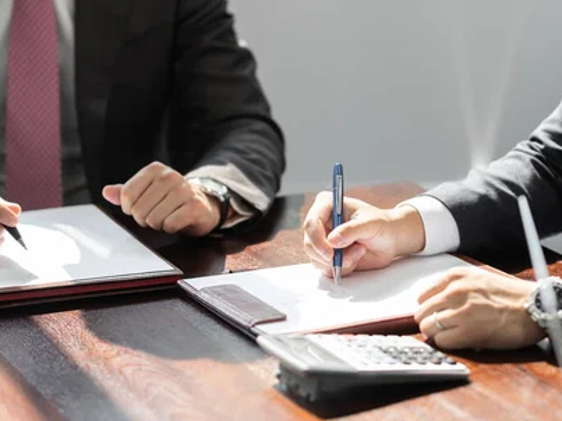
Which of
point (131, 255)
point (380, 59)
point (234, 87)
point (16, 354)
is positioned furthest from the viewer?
point (380, 59)

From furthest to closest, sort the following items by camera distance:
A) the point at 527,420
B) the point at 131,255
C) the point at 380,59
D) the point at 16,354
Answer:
the point at 380,59 > the point at 131,255 > the point at 16,354 > the point at 527,420

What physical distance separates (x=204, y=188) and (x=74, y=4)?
0.65m

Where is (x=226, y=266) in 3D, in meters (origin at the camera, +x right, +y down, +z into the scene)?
(-0.08, 0.09, 1.74)

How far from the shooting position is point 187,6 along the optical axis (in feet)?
8.05

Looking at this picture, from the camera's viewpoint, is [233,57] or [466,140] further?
[466,140]

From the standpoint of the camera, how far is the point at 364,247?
1657mm

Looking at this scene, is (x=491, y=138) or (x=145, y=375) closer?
(x=145, y=375)

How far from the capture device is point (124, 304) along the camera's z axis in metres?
1.58

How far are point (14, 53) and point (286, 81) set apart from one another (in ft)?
3.93

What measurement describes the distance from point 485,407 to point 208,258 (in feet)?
2.23

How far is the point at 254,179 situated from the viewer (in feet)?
7.00

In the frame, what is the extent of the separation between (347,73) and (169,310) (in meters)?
2.00

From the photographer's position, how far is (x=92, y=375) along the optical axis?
1326 millimetres

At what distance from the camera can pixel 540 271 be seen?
126 centimetres

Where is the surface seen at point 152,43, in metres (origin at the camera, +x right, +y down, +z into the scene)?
(-0.27, -0.36, 2.43)

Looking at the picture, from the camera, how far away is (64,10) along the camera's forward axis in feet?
7.91

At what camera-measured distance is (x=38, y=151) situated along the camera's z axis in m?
2.38

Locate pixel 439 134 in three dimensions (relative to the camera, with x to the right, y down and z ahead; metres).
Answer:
(0.50, -0.24, 3.54)

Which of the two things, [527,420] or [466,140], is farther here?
[466,140]

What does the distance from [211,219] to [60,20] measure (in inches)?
29.3

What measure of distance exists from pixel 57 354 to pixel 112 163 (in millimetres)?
1123

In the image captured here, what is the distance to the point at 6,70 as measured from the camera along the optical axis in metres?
2.39
